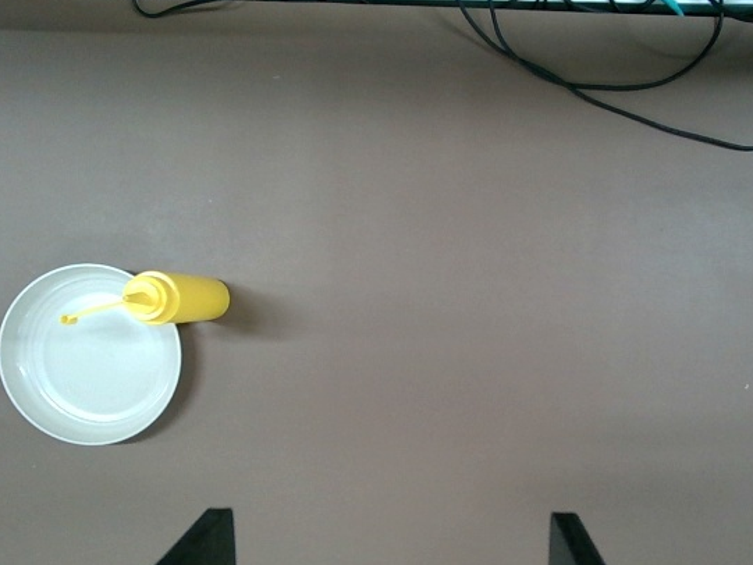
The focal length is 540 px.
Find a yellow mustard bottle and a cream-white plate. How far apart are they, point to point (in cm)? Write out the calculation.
Yellow mustard bottle: at (180, 297), depth ~ 47.5 cm
Cream-white plate: at (89, 354), depth ~ 60.1 cm
Gap across the image ~ 17.2 cm
Depth gap = 60.1 - 47.5 = 12.6 cm
Total distance = sqrt(gap across the image**2 + depth gap**2) = sqrt(17.2**2 + 12.6**2) = 21.3 cm
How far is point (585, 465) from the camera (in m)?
0.621
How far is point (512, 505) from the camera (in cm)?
62.2
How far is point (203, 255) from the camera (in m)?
0.605
